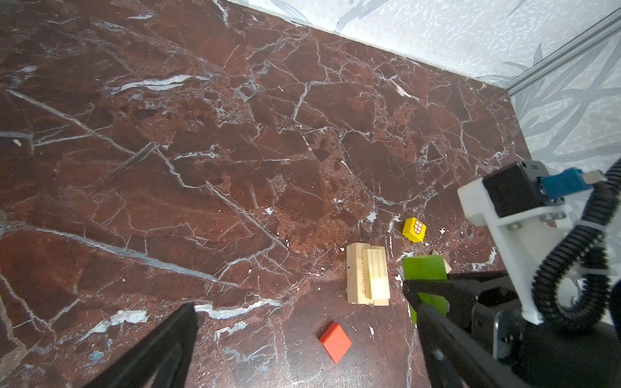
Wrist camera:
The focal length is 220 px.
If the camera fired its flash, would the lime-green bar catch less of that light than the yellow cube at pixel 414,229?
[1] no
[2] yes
[1]
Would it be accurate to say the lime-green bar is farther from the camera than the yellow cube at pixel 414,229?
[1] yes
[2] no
[2]
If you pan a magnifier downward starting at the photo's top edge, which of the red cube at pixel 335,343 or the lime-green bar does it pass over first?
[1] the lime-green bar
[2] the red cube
[1]
